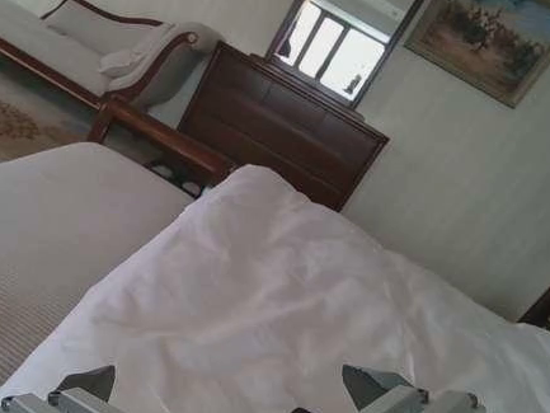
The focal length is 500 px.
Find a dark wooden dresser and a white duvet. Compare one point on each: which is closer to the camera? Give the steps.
Dark wooden dresser: pixel (249, 111), depth ≈ 298.6 cm
White duvet: pixel (235, 317), depth ≈ 68.8 cm
Compare the depths: 68.8 < 298.6
Answer: white duvet
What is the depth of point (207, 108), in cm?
303.4
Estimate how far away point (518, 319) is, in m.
3.458
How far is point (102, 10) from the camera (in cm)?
338.0
